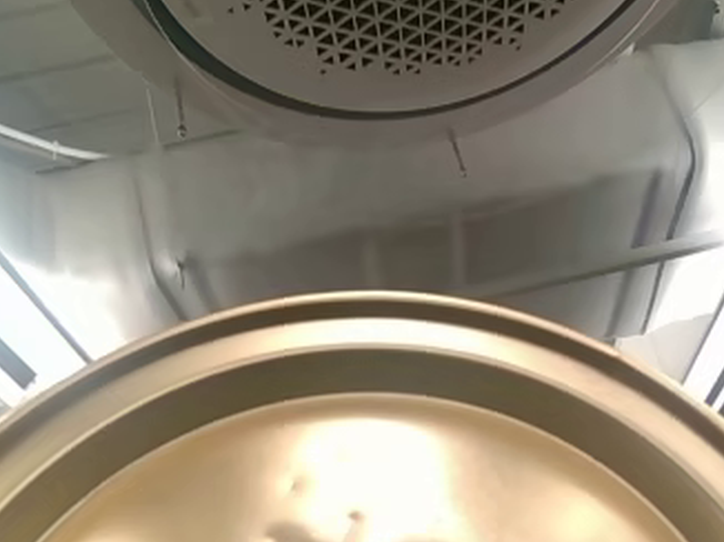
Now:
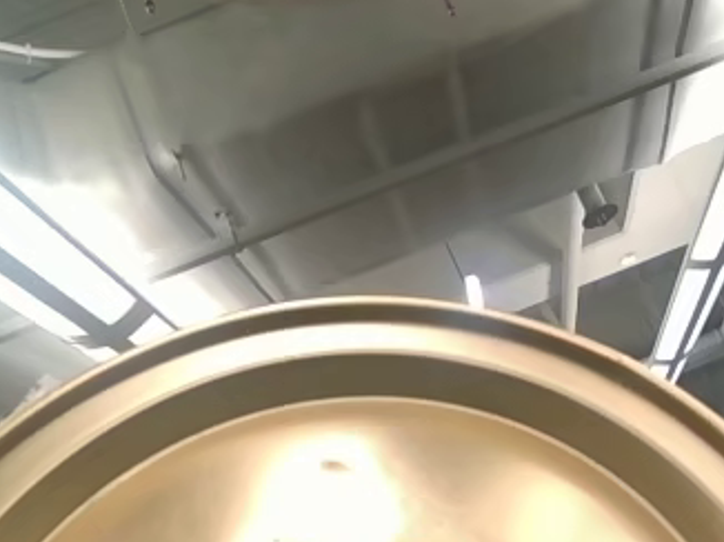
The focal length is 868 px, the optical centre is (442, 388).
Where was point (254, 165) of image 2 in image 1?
[252, 284]
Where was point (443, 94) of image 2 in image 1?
[444, 243]
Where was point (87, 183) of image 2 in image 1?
[88, 278]
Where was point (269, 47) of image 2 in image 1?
[285, 177]
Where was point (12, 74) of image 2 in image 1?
[32, 166]
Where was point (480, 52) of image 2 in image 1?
[485, 210]
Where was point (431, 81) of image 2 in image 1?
[435, 230]
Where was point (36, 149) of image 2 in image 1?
[44, 240]
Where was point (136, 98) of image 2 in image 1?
[149, 205]
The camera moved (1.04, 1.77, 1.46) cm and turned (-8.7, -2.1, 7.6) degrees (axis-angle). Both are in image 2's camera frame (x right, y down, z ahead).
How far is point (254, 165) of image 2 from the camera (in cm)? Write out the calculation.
Match in image 1: (252, 284)
Lens distortion: small
With the camera's turn undone = (252, 284) rotated by (8.7, 2.1, -7.6) degrees = (259, 173)
Shift in y = 173 - 165 = 8 px, too small to triangulate
Depth by eye ~ 220.2 cm
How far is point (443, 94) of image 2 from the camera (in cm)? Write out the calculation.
Match in image 1: (444, 243)
Lens distortion: small
With the camera's turn undone = (444, 243) rotated by (8.7, 2.1, -7.6) degrees = (448, 102)
Shift in y = 102 - 94 = 8 px, too small to triangulate
Depth by eye ~ 214.8 cm
